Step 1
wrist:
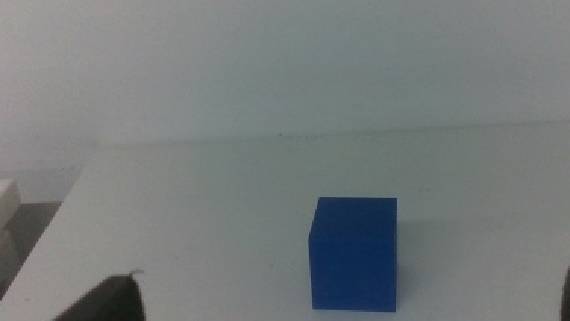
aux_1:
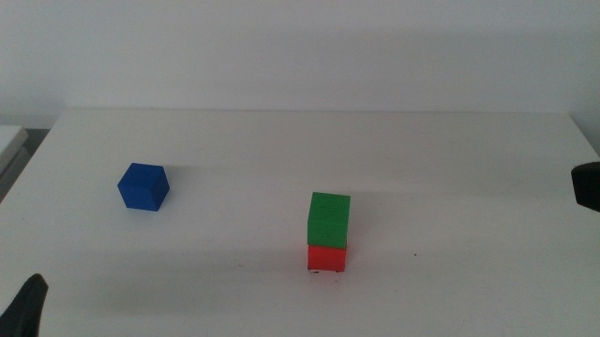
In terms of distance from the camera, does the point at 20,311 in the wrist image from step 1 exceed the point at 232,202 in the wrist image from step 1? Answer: No.
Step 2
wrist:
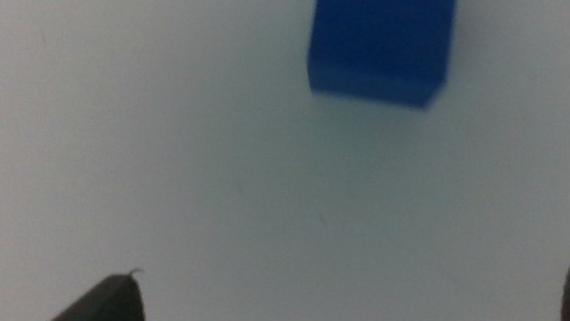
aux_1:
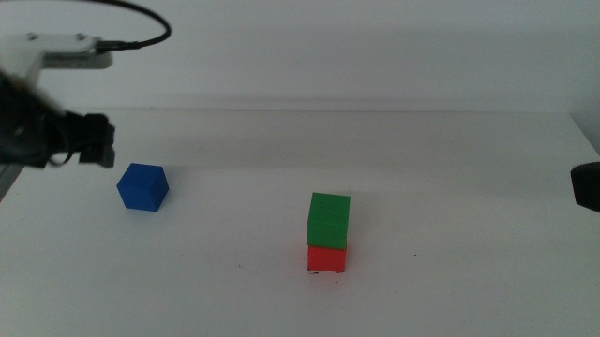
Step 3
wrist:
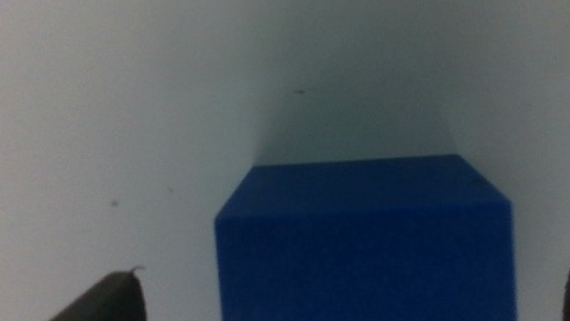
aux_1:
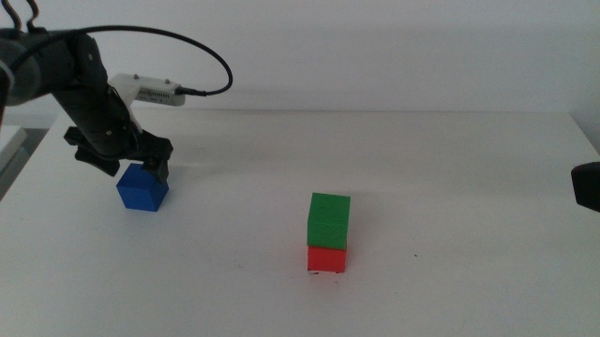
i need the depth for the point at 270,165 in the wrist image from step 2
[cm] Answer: 28.1
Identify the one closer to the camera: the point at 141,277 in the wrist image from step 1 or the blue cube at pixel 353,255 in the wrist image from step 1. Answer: blue cube at pixel 353,255 in the wrist image from step 1
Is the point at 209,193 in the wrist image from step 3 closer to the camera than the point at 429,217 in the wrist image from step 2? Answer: Yes.
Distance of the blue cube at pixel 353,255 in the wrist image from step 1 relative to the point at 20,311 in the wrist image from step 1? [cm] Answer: 21.4
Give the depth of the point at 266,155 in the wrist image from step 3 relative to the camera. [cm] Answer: 16.5
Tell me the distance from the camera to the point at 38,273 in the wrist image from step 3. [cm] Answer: 17.3
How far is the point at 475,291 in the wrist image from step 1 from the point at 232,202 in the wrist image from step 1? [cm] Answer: 20.7
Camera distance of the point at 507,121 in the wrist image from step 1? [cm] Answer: 62.6
